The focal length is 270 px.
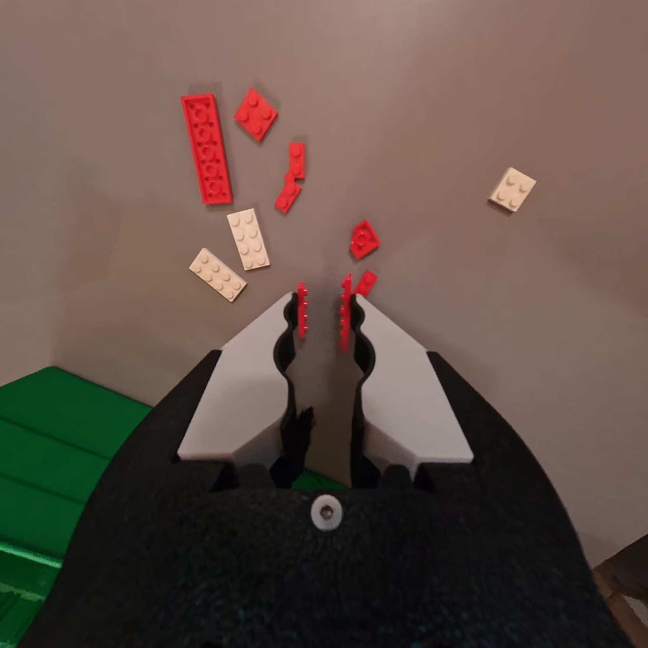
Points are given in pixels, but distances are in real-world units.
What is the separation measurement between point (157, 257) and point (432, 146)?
0.169 meters

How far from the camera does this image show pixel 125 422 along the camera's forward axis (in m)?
0.187

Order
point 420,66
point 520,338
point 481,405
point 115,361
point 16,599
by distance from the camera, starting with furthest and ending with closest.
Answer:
point 16,599 → point 115,361 → point 520,338 → point 420,66 → point 481,405

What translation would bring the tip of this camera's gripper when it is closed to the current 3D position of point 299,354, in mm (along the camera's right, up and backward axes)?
(-17, -36, -37)

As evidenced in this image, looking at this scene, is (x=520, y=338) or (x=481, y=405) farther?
(x=520, y=338)

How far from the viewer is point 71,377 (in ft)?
0.652

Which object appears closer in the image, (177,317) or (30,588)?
(177,317)

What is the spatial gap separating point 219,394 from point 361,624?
2.26 inches

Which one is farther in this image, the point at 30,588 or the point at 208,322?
the point at 30,588

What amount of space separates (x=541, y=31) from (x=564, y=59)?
0.016 metres

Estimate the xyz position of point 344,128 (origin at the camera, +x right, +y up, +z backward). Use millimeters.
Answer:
(11, 100, -139)

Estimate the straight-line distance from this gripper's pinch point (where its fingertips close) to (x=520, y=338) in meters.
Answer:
0.132

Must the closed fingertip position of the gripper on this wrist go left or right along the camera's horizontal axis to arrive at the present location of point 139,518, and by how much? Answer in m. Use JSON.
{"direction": "left", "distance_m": 0.035}

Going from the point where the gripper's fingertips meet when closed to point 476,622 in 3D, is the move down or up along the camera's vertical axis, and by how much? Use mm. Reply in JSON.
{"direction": "down", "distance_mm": 57}

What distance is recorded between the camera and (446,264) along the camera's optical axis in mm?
161

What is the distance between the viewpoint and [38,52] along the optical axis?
133 millimetres

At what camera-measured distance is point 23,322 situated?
189 mm

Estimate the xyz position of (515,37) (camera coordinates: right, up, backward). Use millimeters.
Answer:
(86, 129, -122)

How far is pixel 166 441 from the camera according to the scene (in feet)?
0.215

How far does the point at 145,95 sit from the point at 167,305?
11.2 centimetres

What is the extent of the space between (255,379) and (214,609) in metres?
0.050

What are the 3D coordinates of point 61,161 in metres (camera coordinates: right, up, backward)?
(-0.145, 0.090, -0.150)

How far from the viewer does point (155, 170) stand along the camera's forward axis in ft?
0.492

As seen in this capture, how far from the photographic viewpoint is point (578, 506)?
0.229m

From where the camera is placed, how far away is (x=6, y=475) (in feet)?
0.433

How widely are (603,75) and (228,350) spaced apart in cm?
20.6

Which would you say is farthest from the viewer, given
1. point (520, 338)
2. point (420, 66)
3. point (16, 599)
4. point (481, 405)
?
point (16, 599)
